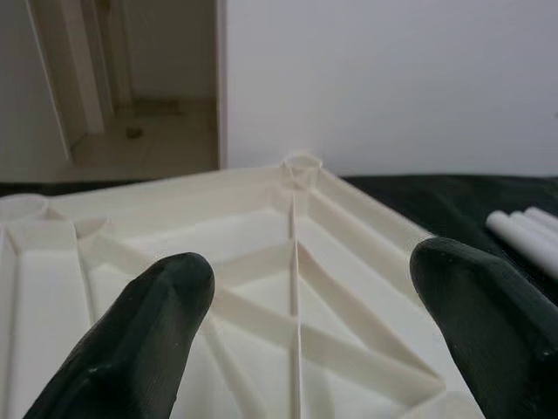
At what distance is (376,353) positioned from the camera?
23.7cm

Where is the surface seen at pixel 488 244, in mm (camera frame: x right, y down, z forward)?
(214, 37, 370)

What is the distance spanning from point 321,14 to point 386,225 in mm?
253

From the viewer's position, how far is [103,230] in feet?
1.001

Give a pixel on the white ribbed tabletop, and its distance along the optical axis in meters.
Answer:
(262, 263), 0.295 meters

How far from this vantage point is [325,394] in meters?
0.211

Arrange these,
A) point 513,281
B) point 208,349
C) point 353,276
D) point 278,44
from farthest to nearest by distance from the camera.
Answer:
1. point 278,44
2. point 353,276
3. point 208,349
4. point 513,281

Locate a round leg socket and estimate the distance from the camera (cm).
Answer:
(302, 162), 47.3 cm

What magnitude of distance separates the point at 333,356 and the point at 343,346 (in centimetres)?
1.1

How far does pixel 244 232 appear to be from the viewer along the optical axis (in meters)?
0.337

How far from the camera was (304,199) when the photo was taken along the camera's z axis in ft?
1.261

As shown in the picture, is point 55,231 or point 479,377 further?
point 55,231

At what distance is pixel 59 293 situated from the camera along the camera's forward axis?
0.849ft

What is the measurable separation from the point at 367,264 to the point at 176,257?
242 mm

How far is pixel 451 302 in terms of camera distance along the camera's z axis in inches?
3.24

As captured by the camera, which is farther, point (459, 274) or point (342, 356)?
point (342, 356)

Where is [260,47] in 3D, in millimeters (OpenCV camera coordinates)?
(-28, -188, 408)

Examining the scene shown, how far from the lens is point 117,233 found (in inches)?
12.13

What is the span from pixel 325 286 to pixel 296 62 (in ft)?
0.907
